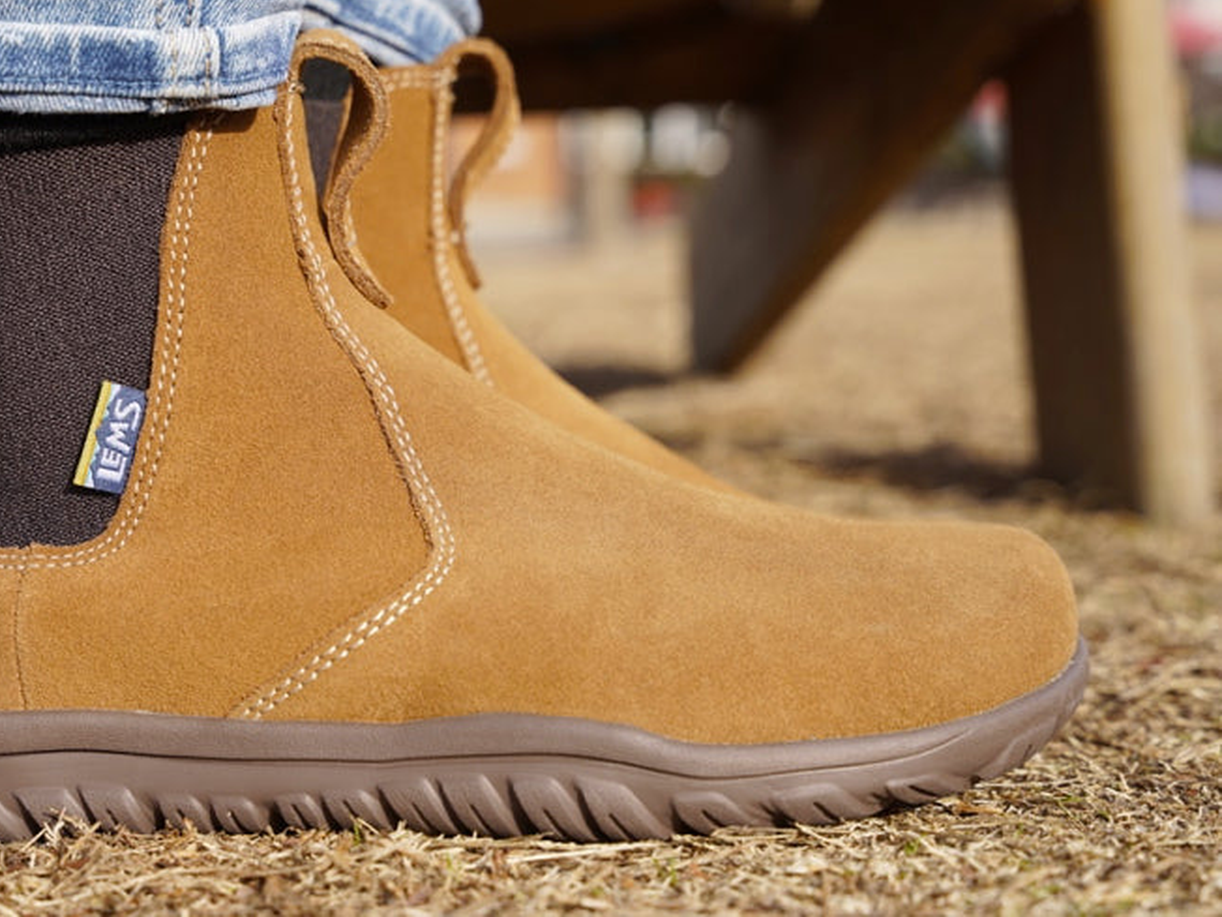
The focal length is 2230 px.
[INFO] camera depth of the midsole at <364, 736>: 507 mm
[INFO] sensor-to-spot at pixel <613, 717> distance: 501 mm
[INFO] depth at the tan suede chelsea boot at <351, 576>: 511 mm
